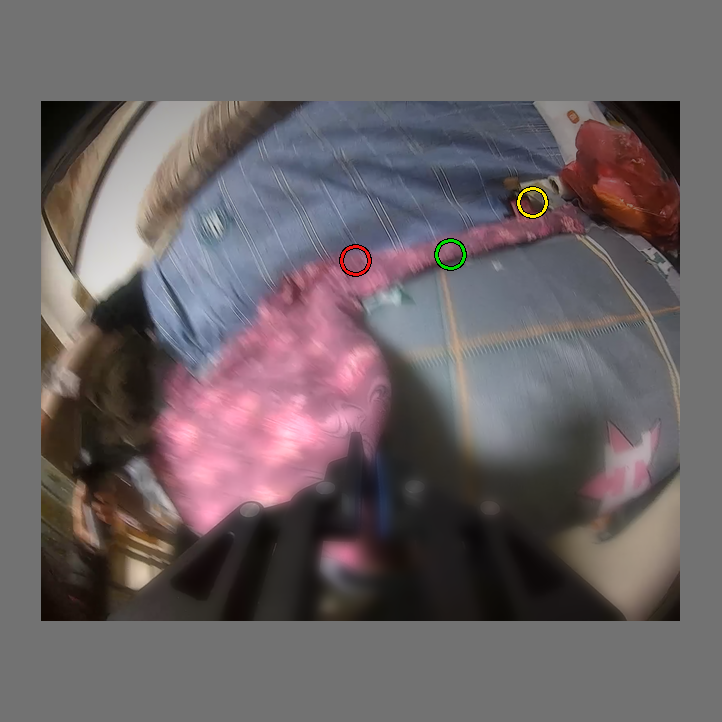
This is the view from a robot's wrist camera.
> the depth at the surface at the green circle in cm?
Roughly 32.8 cm.
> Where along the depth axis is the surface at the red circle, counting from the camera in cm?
Depth: 44.0 cm.
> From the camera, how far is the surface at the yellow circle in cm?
30.1 cm from the camera.
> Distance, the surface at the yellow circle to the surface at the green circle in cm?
Somewhere around 24.6 cm.
